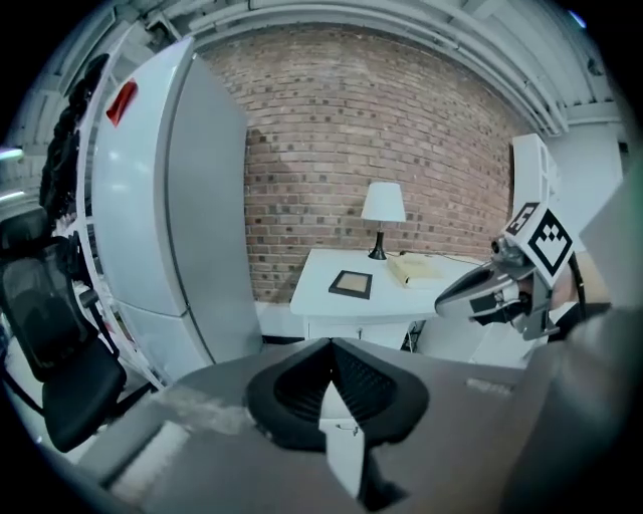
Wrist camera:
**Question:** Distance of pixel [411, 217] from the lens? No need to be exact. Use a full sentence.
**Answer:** The distance between the lens and pixel [411, 217] is 845 mm.

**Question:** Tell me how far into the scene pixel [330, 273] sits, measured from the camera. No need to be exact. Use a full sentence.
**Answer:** Pixel [330, 273] appears at a camera distance of 541 mm.

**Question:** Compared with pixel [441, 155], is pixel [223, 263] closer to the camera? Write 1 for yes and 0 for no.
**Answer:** 1

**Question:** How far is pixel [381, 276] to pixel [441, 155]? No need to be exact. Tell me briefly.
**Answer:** Straight-line distance, pixel [381, 276] to pixel [441, 155]: 938 mm.

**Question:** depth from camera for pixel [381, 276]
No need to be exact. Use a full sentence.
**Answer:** Pixel [381, 276] appears at a camera distance of 526 mm.

